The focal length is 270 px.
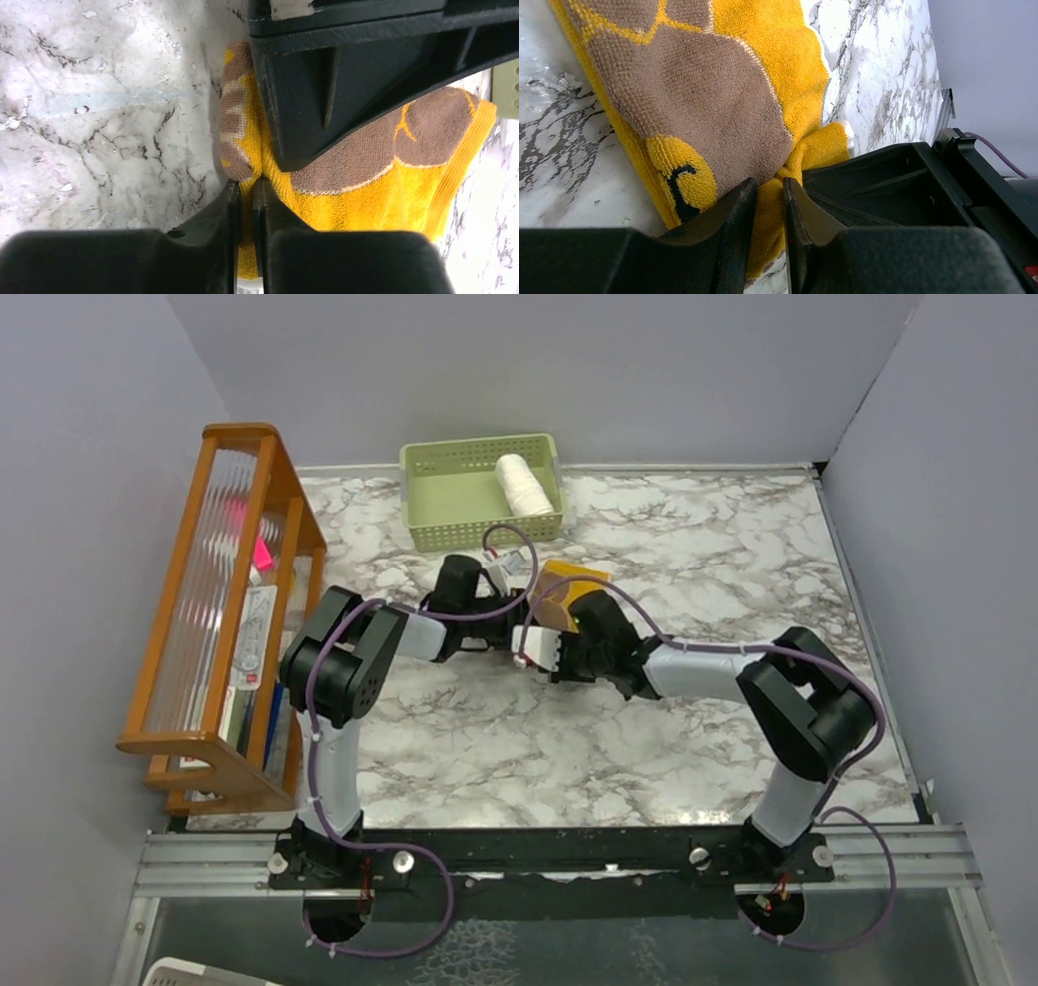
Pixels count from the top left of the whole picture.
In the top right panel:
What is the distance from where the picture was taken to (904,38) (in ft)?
1.303

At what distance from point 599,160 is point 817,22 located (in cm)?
18.5

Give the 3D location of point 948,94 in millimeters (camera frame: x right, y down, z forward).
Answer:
(420, -139, 657)

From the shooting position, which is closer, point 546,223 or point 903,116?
point 546,223

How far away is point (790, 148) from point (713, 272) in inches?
4.20

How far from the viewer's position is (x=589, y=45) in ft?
0.289

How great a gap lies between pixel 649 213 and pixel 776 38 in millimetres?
113

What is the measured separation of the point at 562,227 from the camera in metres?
0.091

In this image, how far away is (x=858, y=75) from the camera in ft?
0.896

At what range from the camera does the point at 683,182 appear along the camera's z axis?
0.106m

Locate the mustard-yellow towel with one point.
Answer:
[764,49]

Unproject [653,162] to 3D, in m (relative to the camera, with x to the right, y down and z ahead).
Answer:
(-0.049, 0.005, 0.102)

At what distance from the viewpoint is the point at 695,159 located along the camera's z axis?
0.109 metres

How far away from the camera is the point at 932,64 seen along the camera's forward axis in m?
0.547

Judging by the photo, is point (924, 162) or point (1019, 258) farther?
point (924, 162)

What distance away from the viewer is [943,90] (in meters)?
0.647

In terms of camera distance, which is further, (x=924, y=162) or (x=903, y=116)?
(x=903, y=116)

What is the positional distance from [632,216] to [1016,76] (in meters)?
0.741
